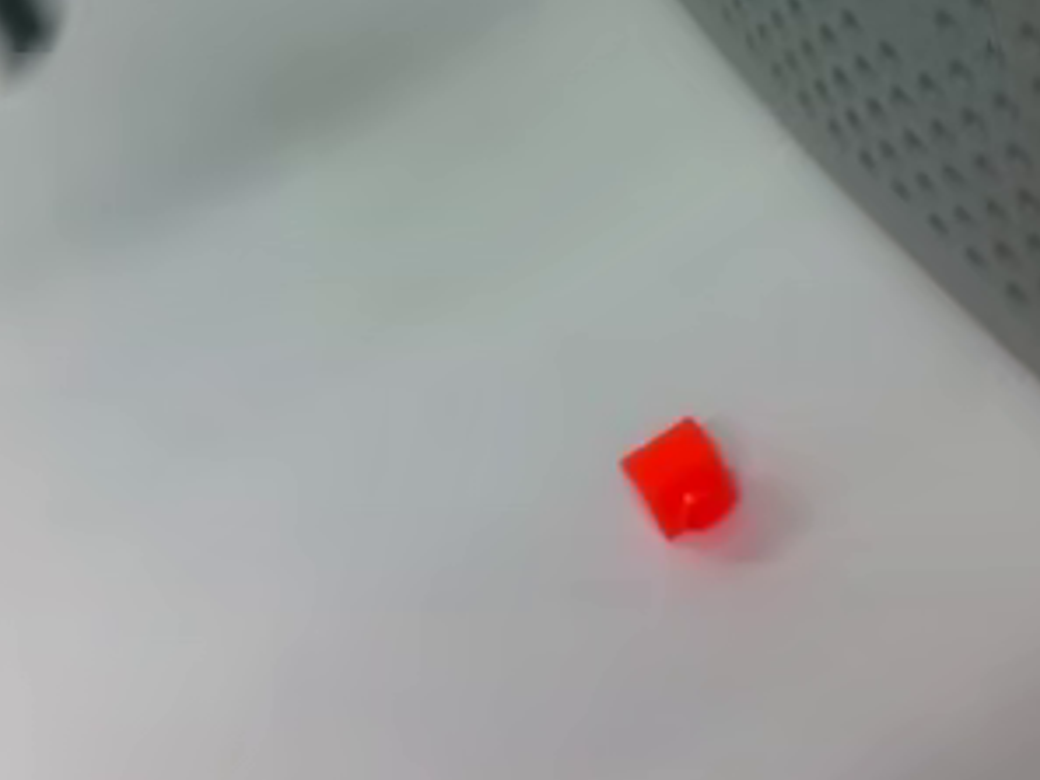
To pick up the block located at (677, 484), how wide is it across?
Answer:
I'd put it at 1.6 centimeters.
